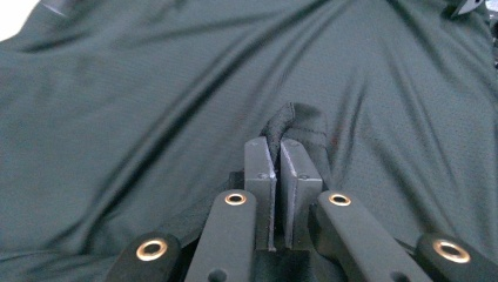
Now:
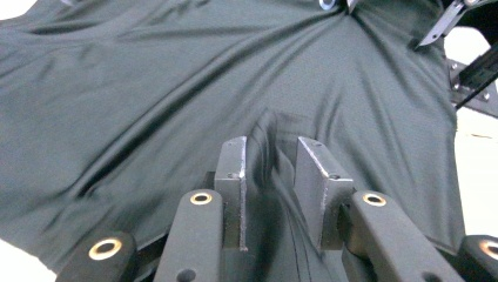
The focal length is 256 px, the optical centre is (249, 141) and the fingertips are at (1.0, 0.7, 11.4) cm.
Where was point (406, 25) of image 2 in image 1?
out of view
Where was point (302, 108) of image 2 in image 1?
[322, 105]
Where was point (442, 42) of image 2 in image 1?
[484, 6]
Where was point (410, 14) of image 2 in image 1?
out of view
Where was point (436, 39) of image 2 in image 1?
[479, 4]
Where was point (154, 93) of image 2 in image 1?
[159, 105]
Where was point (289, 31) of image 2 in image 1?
[301, 13]
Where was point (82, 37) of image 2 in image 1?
[77, 48]
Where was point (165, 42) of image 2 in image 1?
[165, 45]
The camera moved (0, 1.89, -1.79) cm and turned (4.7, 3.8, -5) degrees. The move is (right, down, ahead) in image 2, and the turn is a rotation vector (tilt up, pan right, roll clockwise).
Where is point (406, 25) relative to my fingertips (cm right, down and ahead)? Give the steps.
In image 1: out of view, so can't triangulate
Estimated depth ≈ 25.3 cm
Right of the camera ≈ 15.8 cm
Down from the camera ≈ -11.6 cm
From the fingertips = (right, down, depth) - fingertips = (15.8, -11.6, 25.3) - (1.0, 0.7, 11.4) = (14.8, -12.3, 13.9) cm
Would the fingertips close on that exact spot? no
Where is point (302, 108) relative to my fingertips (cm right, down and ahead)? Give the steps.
In image 1: (322, 105)
Lens distortion: small
With the camera's turn undone = (322, 105) rotated by (-4.7, -3.8, 5) degrees = (305, 132)
Disparity in y = 132 - 108 = 24 px
Pixels from centre = 132 - 141 = -9 px
Depth = (focal length * move down - pixels from centre * move ahead) / disparity = (256 * 1.89 - (-9) * (-1.79)) / 24 = (483.84 - 16.11) / 24 = 467.73 / 24 = 19.5 cm
Right of the camera = (x - centre x) * depth / focal length = (302 - 249) * 19.5 / 256 = 4.0 cm
Down from the camera = (y - centre y) * depth / focal length = (108 - 141) * 19.5 / 256 = -2.5 cm
From the fingertips = (right, down, depth) - fingertips = (4.0, -2.5, 19.5) - (1.0, 0.7, 11.4) = (3.0, -3.2, 8.1) cm
Would the fingertips close on that exact spot? no
